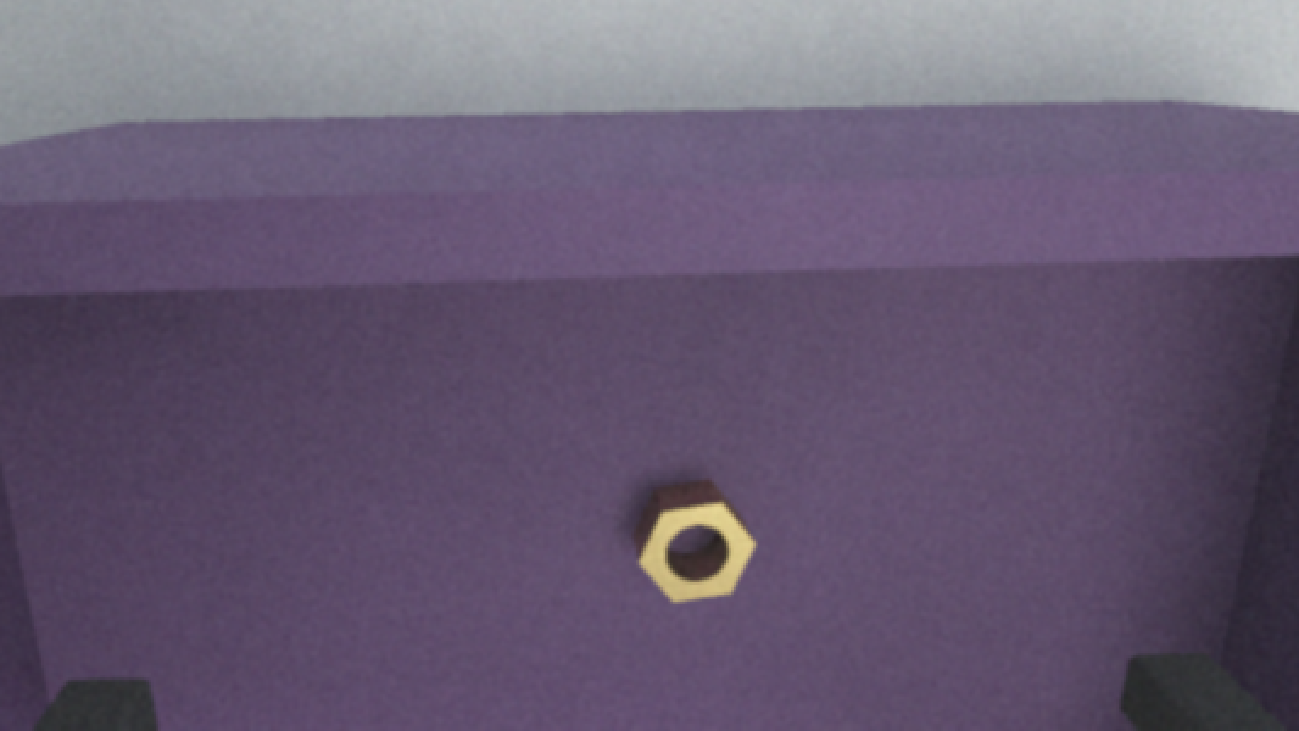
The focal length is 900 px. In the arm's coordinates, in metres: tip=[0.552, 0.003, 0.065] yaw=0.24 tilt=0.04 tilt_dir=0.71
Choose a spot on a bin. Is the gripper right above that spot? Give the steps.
Bin: at (544, 420)
Where the gripper would land: (588, 417)
Gap right in the picture ≈ -0.008 m
Gap up in the picture ≈ 0.000 m
Picture right, in the arm's axes = (cos(yaw), sin(yaw)) = (cos(0.24), sin(0.24)) = (0.971, 0.238)
Picture up, in the arm's axes = (-sin(yaw), cos(yaw)) = (-0.238, 0.971)
Move = gap right × picture right + gap up × picture up = -0.008 × (0.971, 0.238) + 0.000 × (-0.238, 0.971) = (-0.008, -0.002) m
Target = tip + move = (0.552, 0.003) + (-0.008, -0.002) = (0.544, 0.001) m
Length of the move = √((-0.008)² + (-0.002)²) = 0.008 m
Lined up (within 0.02 m)? 0.008 < 0.02, so yes
